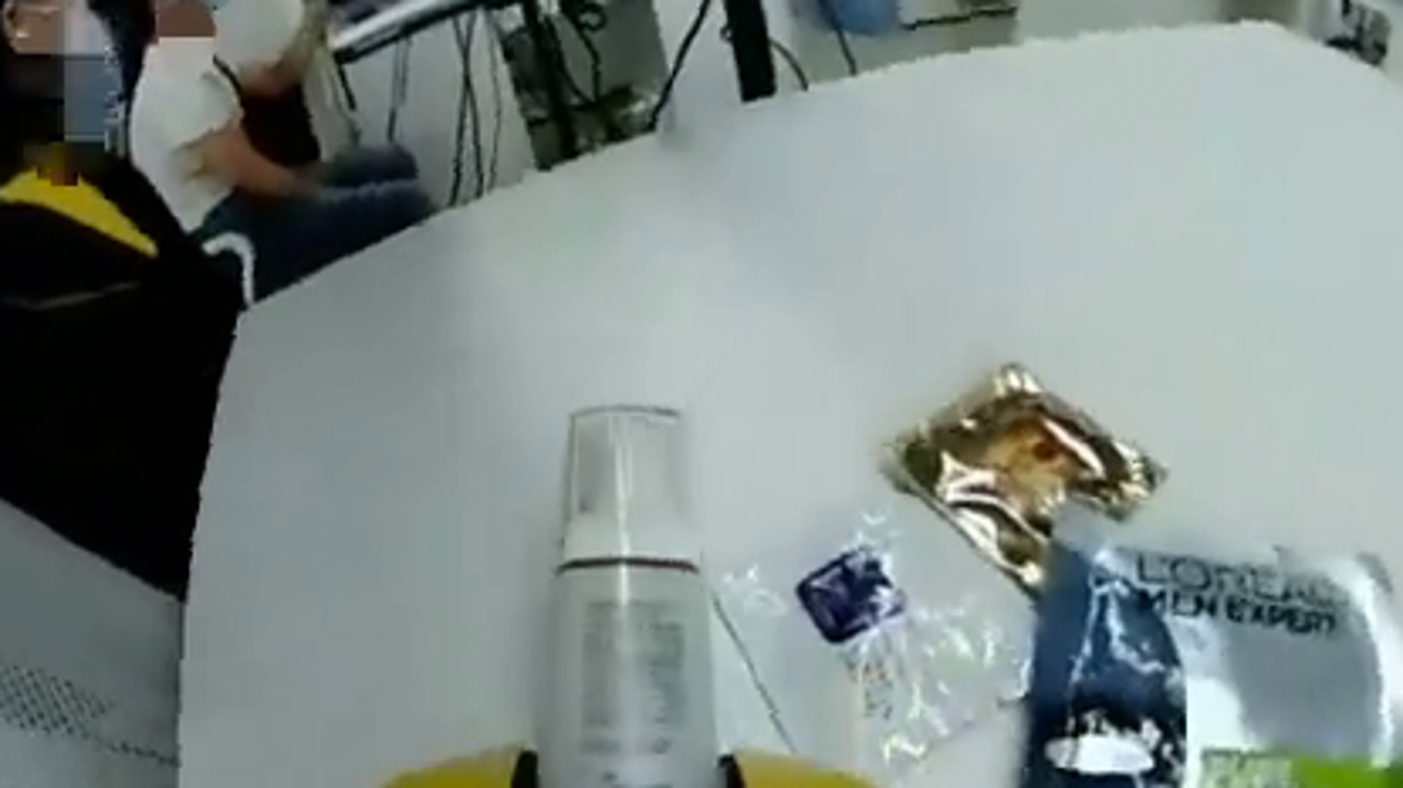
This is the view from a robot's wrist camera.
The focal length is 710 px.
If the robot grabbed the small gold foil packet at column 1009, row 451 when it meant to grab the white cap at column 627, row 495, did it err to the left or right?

right

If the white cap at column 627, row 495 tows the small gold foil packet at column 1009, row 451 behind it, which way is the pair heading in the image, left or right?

left

